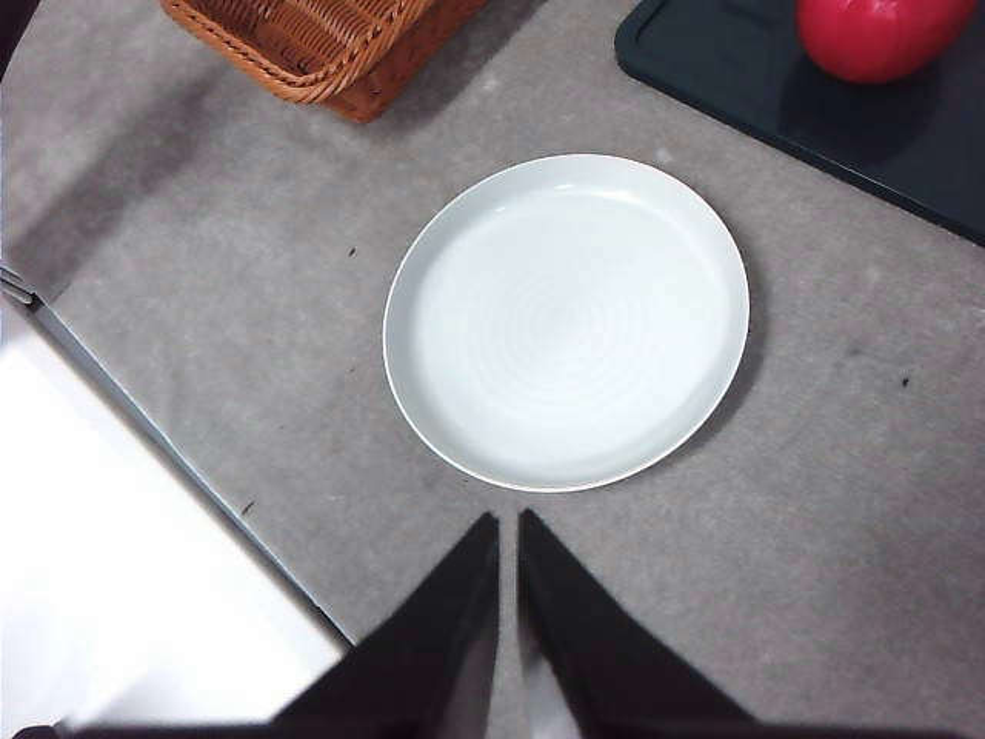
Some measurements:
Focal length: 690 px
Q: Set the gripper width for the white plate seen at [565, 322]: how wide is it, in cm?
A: 18.5 centimetres
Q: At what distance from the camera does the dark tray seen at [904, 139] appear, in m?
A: 0.347 metres
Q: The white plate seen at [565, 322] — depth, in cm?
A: 36.2 centimetres
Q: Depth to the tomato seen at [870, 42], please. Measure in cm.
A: 32.2 centimetres
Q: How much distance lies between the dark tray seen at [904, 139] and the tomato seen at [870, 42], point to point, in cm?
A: 5.3 centimetres
